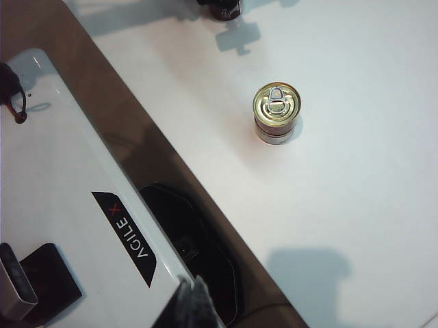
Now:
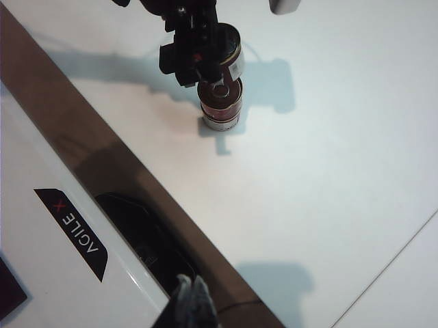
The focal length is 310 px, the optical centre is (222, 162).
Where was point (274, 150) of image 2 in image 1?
[329, 168]
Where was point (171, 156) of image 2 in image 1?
[221, 168]
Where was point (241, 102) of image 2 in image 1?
[297, 119]
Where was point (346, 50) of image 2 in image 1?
[417, 60]
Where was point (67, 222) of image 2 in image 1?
[120, 226]
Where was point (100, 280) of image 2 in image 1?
[148, 285]
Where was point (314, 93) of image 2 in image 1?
[377, 108]
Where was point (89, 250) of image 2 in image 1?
[139, 255]
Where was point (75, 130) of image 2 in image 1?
[127, 122]
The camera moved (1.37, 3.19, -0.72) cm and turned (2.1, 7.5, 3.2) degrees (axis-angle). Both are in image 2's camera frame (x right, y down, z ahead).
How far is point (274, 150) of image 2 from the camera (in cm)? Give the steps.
In image 1: (329, 168)
Lens distortion: small
Without the rotation = (329, 168) rotated by (-2.1, -7.5, -3.2) degrees = (286, 174)
Disparity in y = 174 - 150 = 24 px
Pixels from centre = 174 - 162 = 12 px
Depth = (focal length * move down - pixels from centre * move ahead) / disparity = (310 * 3.19 - 12 * (-0.72)) / 24 = (988.9 - (-8.64)) / 24 = 997.54 / 24 = 41.6 cm
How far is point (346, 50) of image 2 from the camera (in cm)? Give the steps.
In image 1: (417, 60)
Lens distortion: small
Without the rotation = (417, 60) rotated by (-2.1, -7.5, -3.2) degrees = (358, 70)
Disparity in y = 70 - 50 = 20 px
Pixels from centre = 70 - 162 = -92 px
Depth = (focal length * move down - pixels from centre * move ahead) / disparity = (310 * 3.19 - (-92) * (-0.72)) / 20 = (988.9 - 66.24) / 20 = 922.66 / 20 = 46.1 cm
